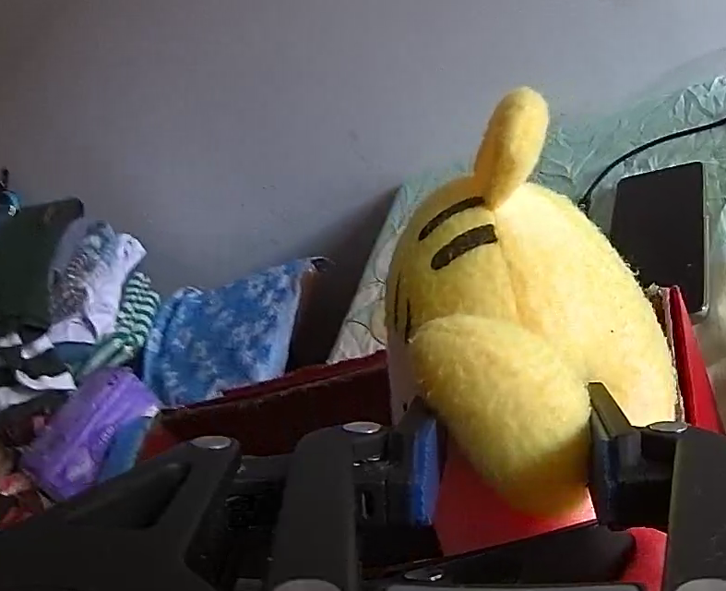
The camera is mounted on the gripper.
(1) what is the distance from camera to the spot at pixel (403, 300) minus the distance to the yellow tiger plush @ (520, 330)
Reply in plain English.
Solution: The spot at pixel (403, 300) is farther by 2.4 cm.
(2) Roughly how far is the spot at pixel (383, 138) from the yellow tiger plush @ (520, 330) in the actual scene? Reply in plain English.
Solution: roughly 63.2 cm
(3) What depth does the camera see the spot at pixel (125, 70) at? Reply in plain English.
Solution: Looks like 75.9 cm.
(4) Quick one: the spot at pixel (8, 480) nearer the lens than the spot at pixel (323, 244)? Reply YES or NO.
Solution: YES.
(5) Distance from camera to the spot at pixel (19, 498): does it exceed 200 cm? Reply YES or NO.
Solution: NO.
